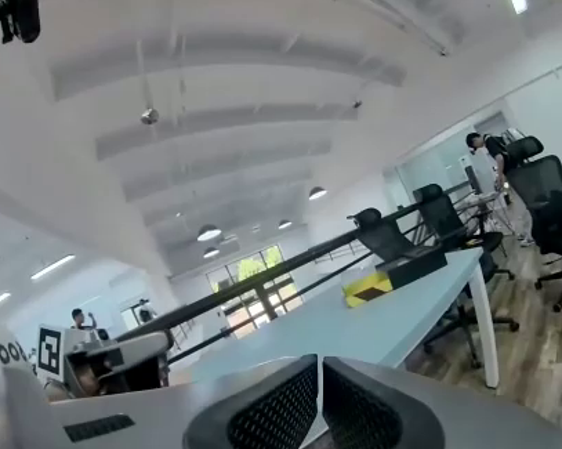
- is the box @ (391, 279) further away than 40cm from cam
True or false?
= True
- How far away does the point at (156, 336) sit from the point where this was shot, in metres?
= 0.211
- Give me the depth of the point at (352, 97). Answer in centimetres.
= 425.2
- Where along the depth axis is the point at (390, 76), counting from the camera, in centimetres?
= 358.2
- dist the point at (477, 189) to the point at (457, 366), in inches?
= 145.4
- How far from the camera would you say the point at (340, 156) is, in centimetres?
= 602.7
